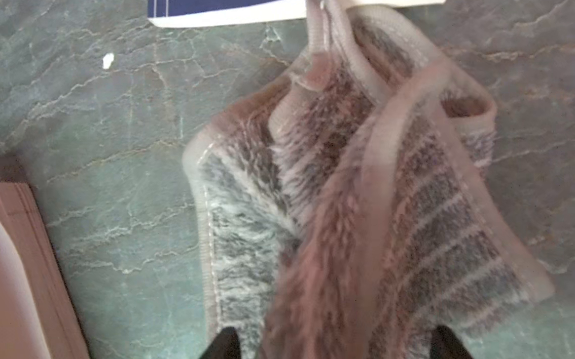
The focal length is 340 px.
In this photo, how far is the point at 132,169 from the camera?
0.544 feet

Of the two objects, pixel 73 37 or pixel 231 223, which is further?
pixel 73 37

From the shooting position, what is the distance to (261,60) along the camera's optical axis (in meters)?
0.156

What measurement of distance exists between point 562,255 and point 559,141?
4.3 centimetres

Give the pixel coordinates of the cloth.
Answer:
[433,199]

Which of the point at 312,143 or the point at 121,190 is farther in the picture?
the point at 121,190

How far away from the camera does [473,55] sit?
13.5 cm

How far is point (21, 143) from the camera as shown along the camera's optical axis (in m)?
0.179

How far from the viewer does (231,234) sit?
0.150 meters

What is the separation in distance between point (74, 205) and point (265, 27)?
0.115 metres

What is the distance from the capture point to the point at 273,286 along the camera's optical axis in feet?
0.479

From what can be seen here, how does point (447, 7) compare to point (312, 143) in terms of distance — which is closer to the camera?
point (312, 143)

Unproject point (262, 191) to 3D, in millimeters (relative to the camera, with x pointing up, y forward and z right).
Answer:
(-4, 120, -8)

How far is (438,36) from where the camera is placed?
0.138m

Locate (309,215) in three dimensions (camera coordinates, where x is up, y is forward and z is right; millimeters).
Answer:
(-11, 113, 8)

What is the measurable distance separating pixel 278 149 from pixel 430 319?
0.236 ft

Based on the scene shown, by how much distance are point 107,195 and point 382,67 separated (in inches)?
5.24

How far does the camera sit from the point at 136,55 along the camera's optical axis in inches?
6.67
